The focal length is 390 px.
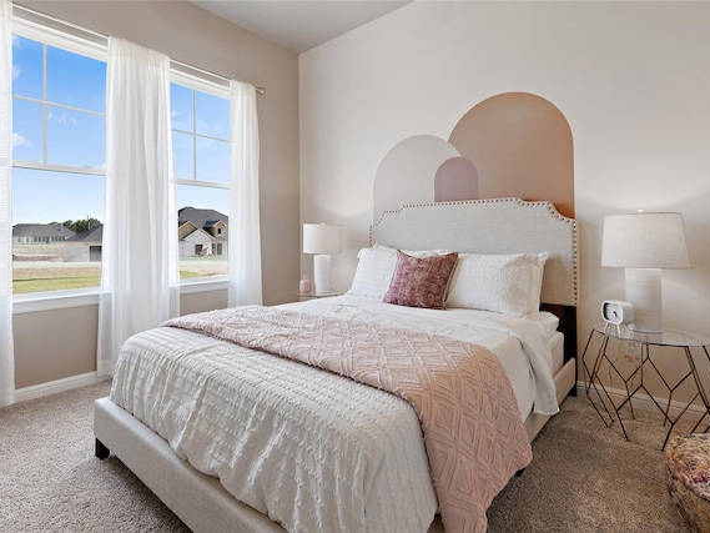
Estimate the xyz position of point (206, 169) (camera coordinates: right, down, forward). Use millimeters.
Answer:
(-1381, -902, 3594)

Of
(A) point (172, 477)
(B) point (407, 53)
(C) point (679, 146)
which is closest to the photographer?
(A) point (172, 477)

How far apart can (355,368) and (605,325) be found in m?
1.90

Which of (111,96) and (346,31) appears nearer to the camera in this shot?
(111,96)

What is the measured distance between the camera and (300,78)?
13.9 ft

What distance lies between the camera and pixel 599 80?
2.58 m

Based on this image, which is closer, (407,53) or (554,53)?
(554,53)

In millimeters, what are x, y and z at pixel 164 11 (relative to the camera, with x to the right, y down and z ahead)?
(-1532, -2038, 3089)

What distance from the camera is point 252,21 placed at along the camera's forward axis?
3569mm

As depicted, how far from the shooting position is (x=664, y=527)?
1.50 metres

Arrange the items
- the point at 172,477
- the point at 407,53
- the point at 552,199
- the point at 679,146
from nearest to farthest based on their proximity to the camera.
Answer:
the point at 172,477 → the point at 679,146 → the point at 552,199 → the point at 407,53

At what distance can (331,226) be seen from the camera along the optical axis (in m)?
3.57

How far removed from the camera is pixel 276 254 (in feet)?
13.4

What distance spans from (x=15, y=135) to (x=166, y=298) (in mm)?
1474

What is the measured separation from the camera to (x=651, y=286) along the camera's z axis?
221 cm

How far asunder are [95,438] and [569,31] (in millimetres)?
3692

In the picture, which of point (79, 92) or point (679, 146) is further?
point (79, 92)

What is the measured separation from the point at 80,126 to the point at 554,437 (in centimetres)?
370

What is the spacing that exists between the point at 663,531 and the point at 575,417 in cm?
90

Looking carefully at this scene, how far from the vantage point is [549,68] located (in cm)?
275

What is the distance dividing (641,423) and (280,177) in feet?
11.5

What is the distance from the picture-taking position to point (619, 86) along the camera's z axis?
2524mm

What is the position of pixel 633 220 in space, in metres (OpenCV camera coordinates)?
(1.46, -0.24, 2.16)
